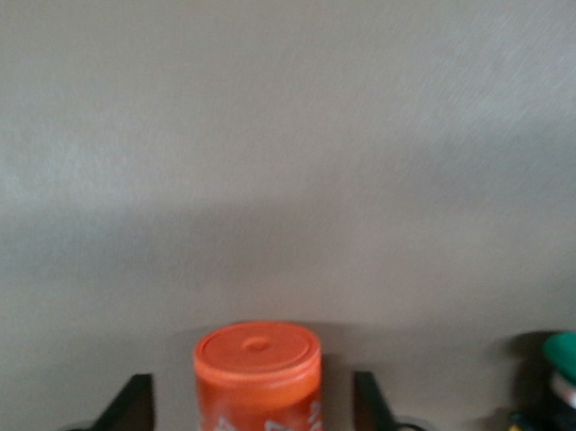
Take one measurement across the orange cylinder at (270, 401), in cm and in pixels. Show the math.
Real span ≈ 4.1 cm
Edge pixels: (199, 403), (320, 401)
Apparent span = √((320 - 199)² + (403 - 401)²) = 121 px
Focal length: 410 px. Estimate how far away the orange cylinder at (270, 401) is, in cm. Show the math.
Depth = focal length · real span / apparent span = 410 · 4.1 / 121 = 13.9 cm
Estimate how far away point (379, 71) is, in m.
0.153
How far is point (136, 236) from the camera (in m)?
0.171
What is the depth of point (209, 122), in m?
0.161
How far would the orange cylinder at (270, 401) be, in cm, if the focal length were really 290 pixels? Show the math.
Depth = focal length · real span / apparent span = 290 · 4.1 / 121 = 9.8 cm
